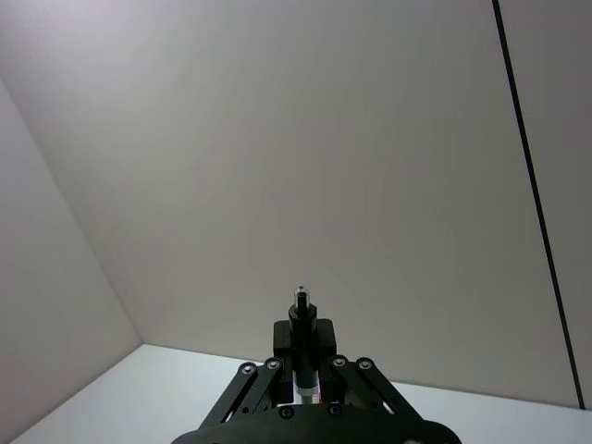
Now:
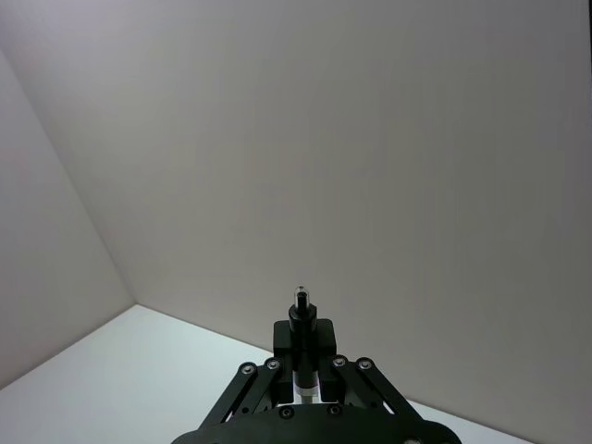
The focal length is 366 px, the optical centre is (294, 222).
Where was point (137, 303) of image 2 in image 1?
[144, 343]
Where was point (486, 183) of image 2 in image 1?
[454, 193]
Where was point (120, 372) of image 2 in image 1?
[139, 405]
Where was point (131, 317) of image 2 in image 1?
[140, 356]
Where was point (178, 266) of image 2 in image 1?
[191, 298]
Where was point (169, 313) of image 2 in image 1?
[178, 347]
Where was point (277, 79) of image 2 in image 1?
[289, 128]
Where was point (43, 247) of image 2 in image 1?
[55, 293]
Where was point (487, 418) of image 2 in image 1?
[479, 387]
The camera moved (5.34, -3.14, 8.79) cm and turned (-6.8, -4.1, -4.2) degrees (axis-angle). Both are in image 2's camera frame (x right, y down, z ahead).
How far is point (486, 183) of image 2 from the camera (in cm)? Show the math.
Match in image 1: (454, 193)
Lens distortion: small
Corrected for the turn = (454, 193) rotated by (6.8, 4.1, 4.2) degrees = (492, 160)
Parallax in y = 160 - 183 = -23 px
Pixels from centre = 160 - 222 = -62 px
Depth = (focal length * move down - pixels from centre * move ahead) / parallax = (366 * (-3.14) - (-62) * 8.79) / (-23) = (-1149.24 - (-544.98)) / (-23) = -604.26 / (-23) = 26.3 cm
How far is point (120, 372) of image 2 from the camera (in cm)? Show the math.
Match in image 1: (139, 405)
Lens distortion: small
Corrected for the turn = (139, 405) rotated by (6.8, 4.1, 4.2) degrees = (165, 340)
Parallax in x = 165 - 120 = 45 px
Pixels from centre = 165 - 294 = -129 px
Depth = (focal length * move right - pixels from centre * move ahead) / parallax = (366 * 5.34 - (-129) * 8.79) / 45 = (1954.44 - (-1133.91)) / 45 = 3088.35 / 45 = 68.6 cm
